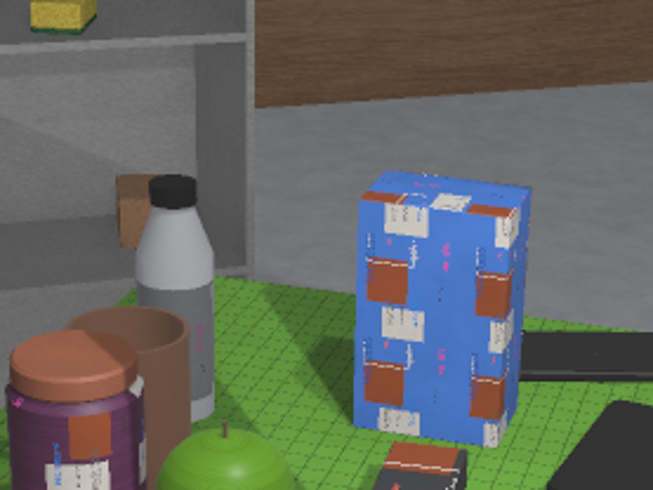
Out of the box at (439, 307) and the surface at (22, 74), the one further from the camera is the surface at (22, 74).
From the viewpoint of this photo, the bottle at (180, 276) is 114.6 centimeters away.
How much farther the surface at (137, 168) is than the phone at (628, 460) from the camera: 139.8 centimeters.
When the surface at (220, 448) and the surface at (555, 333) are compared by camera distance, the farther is the surface at (555, 333).
